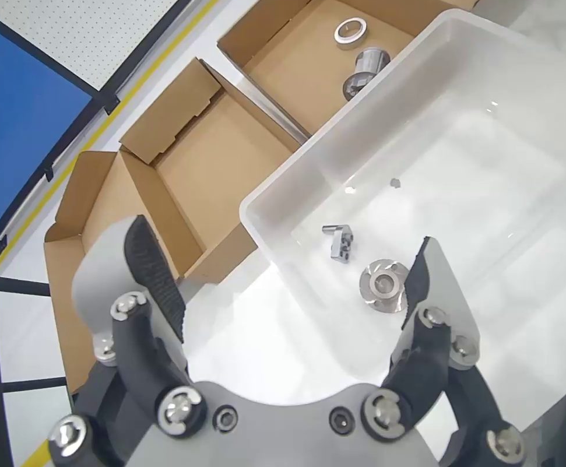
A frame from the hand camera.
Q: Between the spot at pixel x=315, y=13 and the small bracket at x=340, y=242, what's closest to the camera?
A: the small bracket at x=340, y=242
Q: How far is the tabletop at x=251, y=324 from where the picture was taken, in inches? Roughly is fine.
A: 14 in
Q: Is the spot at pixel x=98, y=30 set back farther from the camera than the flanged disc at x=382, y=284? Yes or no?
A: yes
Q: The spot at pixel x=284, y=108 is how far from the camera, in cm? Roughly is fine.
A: 43 cm
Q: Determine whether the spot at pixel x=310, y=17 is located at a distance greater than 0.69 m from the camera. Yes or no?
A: no
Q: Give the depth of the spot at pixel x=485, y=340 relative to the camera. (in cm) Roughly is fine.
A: 25 cm
